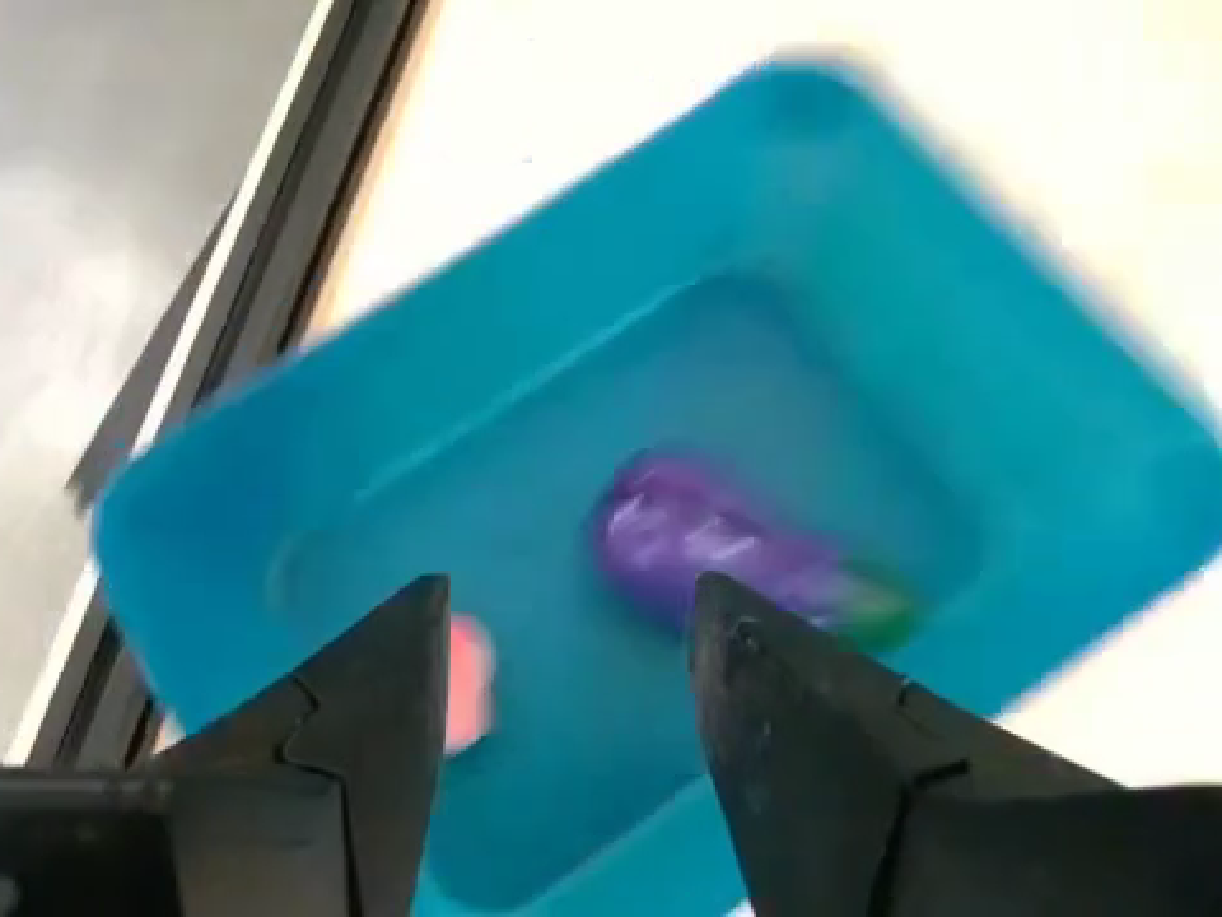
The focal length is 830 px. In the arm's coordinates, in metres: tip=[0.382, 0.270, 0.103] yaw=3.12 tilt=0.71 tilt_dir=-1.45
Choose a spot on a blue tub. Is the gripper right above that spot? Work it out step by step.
Blue tub: at (765, 304)
Where the gripper would land: (589, 680)
Offset right in the image ≈ 0.052 m
Offset up in the image ≈ 0.100 m
Image right, in the arm's axes = (cos(yaw), sin(yaw)) = (cos(3.12), sin(3.12)) = (-1.000, 0.022)
Image up, in the arm's axes = (-sin(yaw), cos(yaw)) = (-0.022, -1.000)
Move = offset right × image right + offset up × image up = 0.052 × (-1.000, 0.022) + 0.100 × (-0.022, -1.000) = (-0.054, -0.099) m
Target = tip + move = (0.382, 0.270) + (-0.054, -0.099) = (0.328, 0.171) m
Length of the move = √((-0.054)² + (-0.099)²) = 0.113 m
Lined up (within 0.02 m)? 0.113 ≥ 0.02, so no
